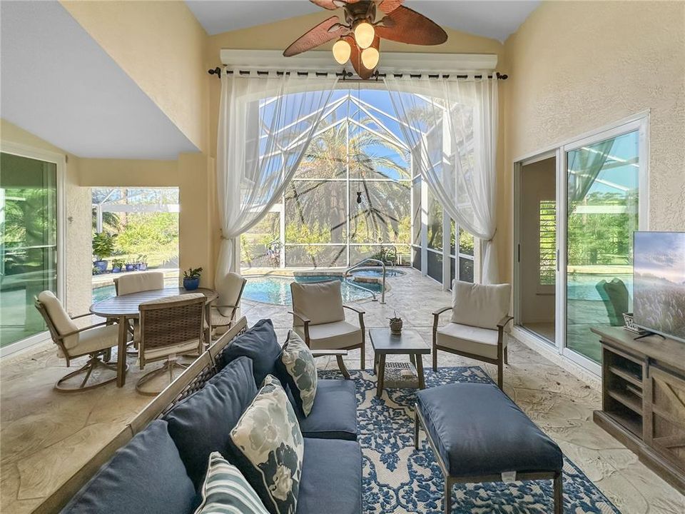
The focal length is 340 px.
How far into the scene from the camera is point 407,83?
4.37 m

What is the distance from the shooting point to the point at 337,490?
1.30m

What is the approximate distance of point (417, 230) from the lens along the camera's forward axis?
9.38 m

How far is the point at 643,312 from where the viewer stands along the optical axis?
2240 millimetres

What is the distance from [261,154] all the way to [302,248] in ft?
14.8

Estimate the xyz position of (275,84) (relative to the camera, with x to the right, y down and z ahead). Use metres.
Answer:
(-0.85, -2.16, 4.30)

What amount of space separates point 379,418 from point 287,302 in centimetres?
434

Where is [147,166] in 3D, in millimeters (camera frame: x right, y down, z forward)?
(-2648, -1225, 4652)

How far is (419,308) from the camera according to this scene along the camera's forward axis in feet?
18.9

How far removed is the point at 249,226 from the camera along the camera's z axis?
14.3 feet

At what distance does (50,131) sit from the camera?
3.75 m

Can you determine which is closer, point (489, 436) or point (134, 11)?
point (489, 436)

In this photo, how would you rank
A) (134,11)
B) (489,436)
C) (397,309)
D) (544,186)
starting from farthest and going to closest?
(397,309) → (544,186) → (134,11) → (489,436)

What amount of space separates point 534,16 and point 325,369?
4.54 meters

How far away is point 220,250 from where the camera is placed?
438cm

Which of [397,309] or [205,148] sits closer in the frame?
[205,148]

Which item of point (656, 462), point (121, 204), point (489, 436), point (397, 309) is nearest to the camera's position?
point (489, 436)

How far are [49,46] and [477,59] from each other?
4.40 metres

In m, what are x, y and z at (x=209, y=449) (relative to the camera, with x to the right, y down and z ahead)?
(-0.42, 0.61, 1.09)

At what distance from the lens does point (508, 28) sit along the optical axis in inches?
168

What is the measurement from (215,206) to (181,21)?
2.03m

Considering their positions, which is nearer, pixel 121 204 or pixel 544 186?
pixel 544 186

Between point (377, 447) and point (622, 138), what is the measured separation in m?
3.05
